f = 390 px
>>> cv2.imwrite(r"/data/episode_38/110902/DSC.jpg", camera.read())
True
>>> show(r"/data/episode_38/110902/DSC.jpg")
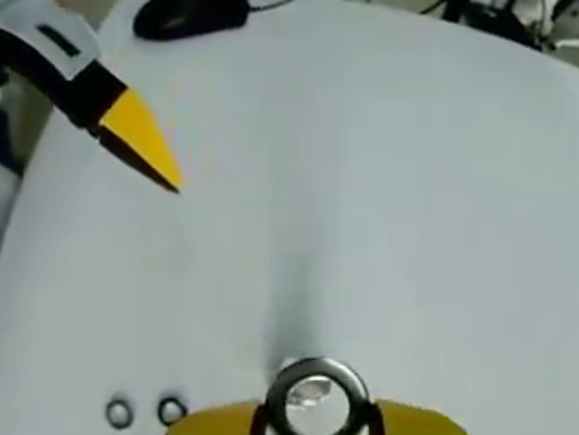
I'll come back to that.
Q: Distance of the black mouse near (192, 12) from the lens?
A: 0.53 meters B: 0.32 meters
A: B
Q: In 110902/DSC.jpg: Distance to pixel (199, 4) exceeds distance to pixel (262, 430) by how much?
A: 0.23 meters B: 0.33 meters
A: A
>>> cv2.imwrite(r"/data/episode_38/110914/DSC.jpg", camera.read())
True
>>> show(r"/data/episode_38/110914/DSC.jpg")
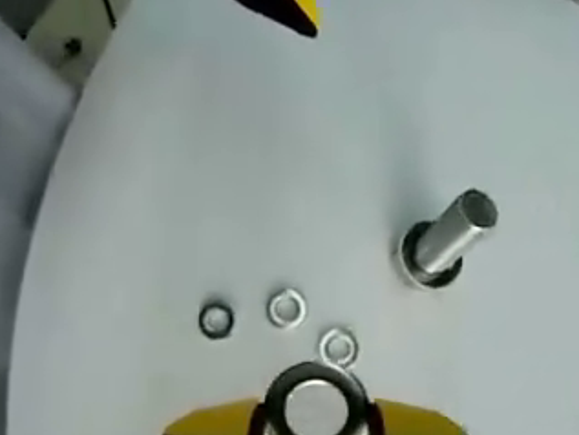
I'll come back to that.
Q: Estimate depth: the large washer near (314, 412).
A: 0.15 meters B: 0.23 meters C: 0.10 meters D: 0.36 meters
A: A
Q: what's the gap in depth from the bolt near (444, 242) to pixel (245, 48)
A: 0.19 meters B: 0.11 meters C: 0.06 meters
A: B
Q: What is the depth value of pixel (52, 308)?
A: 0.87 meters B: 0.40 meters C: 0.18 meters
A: C
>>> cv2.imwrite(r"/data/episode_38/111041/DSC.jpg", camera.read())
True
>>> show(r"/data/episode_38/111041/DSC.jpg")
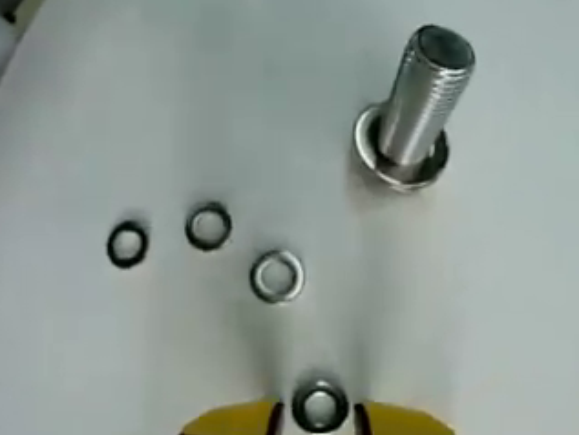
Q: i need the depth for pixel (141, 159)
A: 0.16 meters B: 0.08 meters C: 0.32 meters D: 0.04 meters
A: A
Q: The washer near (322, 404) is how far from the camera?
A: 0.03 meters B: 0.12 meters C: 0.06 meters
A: B
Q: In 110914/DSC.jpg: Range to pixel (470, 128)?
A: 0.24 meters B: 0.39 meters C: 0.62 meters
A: A
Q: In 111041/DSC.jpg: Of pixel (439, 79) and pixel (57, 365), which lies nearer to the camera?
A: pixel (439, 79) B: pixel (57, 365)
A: A
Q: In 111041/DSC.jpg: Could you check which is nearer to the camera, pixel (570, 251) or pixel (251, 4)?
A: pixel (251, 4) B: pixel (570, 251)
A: B
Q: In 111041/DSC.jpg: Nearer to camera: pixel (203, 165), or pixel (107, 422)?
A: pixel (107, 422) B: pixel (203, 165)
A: A
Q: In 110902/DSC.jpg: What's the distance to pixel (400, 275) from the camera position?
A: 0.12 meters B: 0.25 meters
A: B
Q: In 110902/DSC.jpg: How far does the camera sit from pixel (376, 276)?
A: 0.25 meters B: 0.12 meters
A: A
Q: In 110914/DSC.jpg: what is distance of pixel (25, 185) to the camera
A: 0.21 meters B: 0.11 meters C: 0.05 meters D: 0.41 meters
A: A
